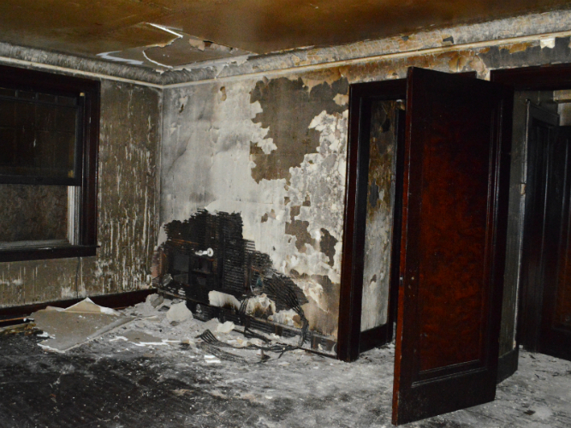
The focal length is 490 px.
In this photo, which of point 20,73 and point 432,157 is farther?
point 20,73

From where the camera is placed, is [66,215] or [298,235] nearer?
[298,235]

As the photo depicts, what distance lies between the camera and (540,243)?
4.40m

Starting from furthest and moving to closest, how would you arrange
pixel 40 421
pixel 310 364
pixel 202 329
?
pixel 202 329
pixel 310 364
pixel 40 421

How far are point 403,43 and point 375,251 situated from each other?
5.59ft

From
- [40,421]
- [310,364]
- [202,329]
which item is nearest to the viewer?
[40,421]

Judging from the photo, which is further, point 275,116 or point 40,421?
point 275,116

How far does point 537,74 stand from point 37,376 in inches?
152

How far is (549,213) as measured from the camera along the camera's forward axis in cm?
436

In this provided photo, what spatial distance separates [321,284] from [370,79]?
5.62ft

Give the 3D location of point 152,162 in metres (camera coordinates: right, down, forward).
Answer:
(-1.49, -0.58, 5.56)

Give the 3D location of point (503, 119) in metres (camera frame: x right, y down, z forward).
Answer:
(1.41, -0.61, 3.16)

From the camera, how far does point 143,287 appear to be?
5.55m

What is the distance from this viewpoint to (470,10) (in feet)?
9.62

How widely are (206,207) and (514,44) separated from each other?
3.18m

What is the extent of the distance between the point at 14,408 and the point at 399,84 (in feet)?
10.8

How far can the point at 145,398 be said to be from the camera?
10.3 ft

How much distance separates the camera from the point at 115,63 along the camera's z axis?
500 centimetres

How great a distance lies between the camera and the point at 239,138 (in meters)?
4.78

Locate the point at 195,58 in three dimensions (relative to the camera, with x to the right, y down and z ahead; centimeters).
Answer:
(-85, -146, 464)

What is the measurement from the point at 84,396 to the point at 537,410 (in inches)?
114

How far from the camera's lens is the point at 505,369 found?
145 inches

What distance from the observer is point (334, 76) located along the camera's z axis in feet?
13.2
